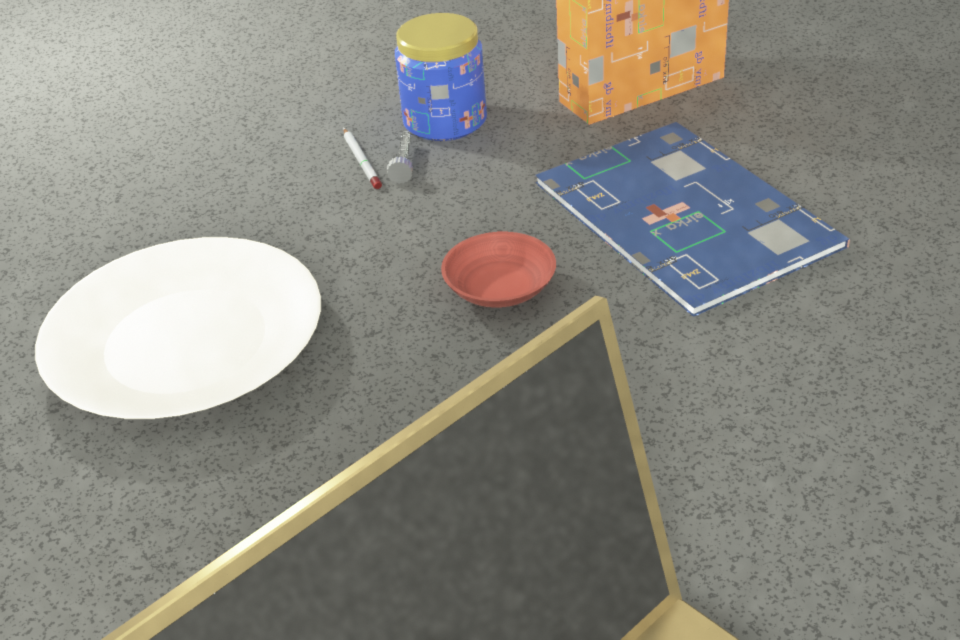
(1) the depth at the bolt @ (400, 163)?
Options: 226.1 cm | 28.0 cm | 56.2 cm | 112.8 cm
Solution: 112.8 cm
(2) I'd like the distance from the camera to the bowl @ (498, 268).
Options: 63.7 cm | 102.3 cm
Solution: 102.3 cm
(3) Work out how far the point at (406, 629) is from the camera's viewpoint.
Options: 31.6 cm | 114.0 cm | 60.0 cm | 16.6 cm
Solution: 60.0 cm
(4) If you stretched a string from the bowl @ (498, 268) straight to the bolt @ (400, 163), how long would it be?
Options: 30.0 cm | 17.1 cm
Solution: 17.1 cm
(5) Could you tell me how far apart the plate @ (177, 328) and the book @ (690, 216) really are?
Options: 20.6 cm | 44.3 cm | 9.6 cm
Solution: 44.3 cm
(6) Please verify whether the lens is less than 100 cm from the point at (563, 536).
Options: Yes | No
Solution: Yes
